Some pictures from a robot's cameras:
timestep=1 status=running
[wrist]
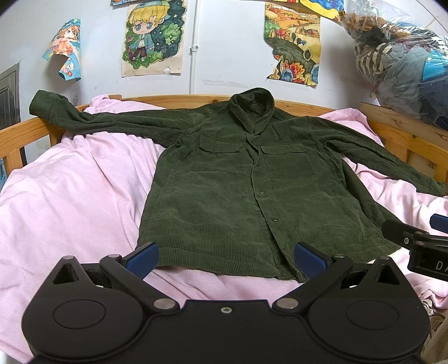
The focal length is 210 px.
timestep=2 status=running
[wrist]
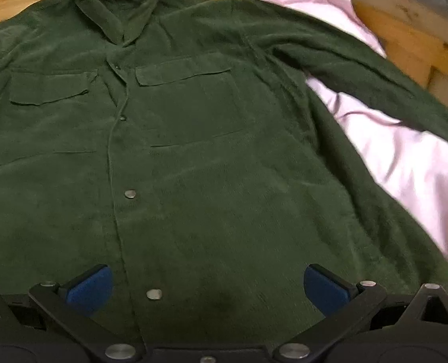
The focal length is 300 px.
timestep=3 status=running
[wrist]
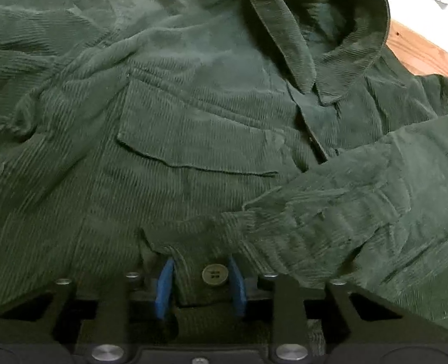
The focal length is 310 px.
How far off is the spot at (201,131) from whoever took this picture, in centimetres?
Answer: Approx. 23.9 centimetres
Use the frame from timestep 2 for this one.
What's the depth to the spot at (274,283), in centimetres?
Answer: Approx. 23.0 centimetres
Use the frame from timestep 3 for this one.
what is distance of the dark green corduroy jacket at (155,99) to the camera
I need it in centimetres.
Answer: Approx. 23.0 centimetres
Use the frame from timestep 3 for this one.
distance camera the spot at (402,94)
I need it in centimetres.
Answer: Approx. 32.9 centimetres
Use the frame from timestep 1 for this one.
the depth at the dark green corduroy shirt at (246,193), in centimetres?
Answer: Approx. 47.4 centimetres
